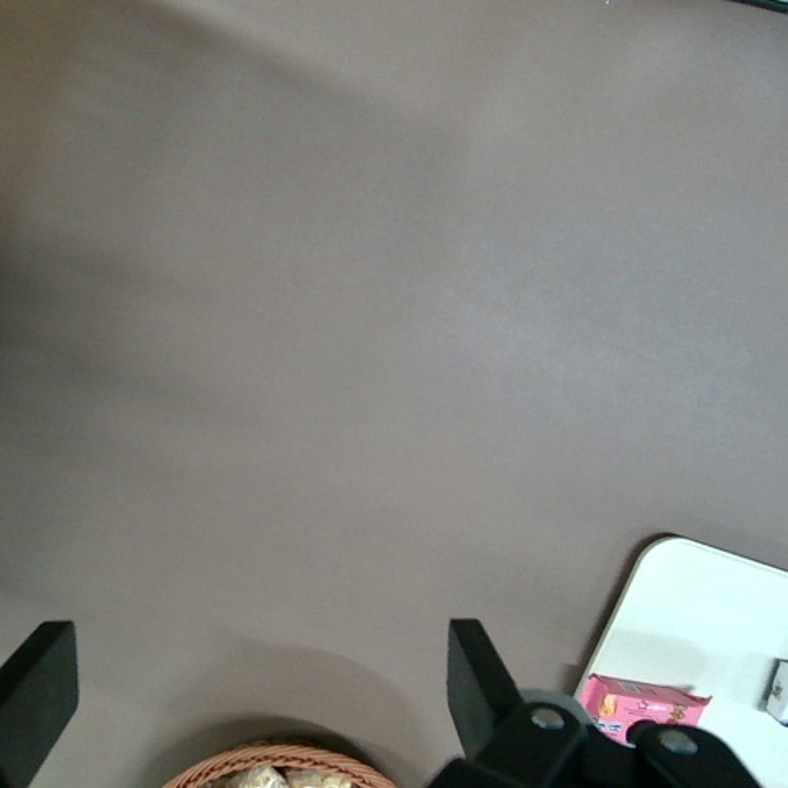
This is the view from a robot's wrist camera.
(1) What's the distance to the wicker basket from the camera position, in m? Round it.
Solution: 0.54 m
